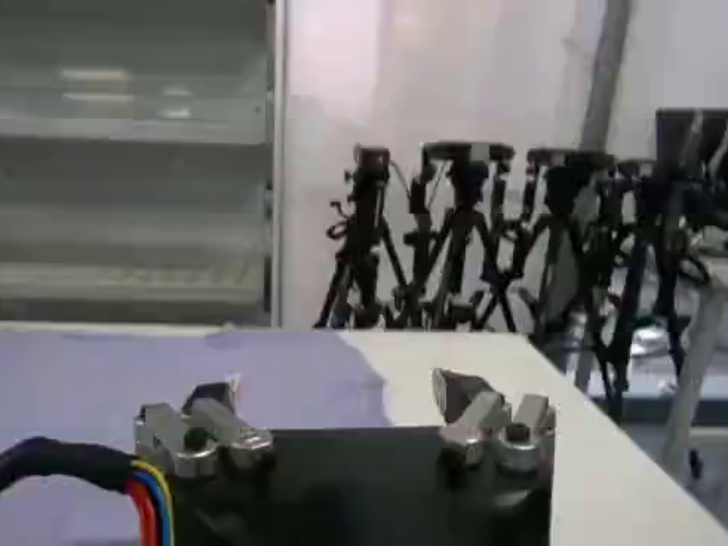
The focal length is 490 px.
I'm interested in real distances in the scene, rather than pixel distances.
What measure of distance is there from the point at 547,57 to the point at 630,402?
1391 millimetres

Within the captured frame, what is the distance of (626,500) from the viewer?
0.464 m

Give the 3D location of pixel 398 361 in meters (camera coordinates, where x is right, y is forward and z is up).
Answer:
(0.047, 0.705, -0.126)

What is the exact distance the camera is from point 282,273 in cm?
157.4

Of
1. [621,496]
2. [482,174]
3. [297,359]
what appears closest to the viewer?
[621,496]

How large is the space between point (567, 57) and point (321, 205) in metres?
0.981

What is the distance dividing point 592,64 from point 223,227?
1364 mm

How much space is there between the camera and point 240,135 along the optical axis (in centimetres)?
107.8

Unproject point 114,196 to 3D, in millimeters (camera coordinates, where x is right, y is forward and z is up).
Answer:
(-739, 1404, 226)

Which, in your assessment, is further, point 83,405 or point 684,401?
point 684,401

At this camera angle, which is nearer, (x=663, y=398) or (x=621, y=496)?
(x=621, y=496)

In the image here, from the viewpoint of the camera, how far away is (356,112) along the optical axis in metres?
1.575

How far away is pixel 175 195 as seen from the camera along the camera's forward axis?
56.10 inches

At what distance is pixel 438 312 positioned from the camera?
132.8 centimetres

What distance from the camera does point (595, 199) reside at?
1.429m

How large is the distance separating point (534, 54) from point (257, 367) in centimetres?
152.1

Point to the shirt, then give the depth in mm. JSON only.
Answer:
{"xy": [73, 402], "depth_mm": 536}

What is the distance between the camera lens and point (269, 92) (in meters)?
1.334
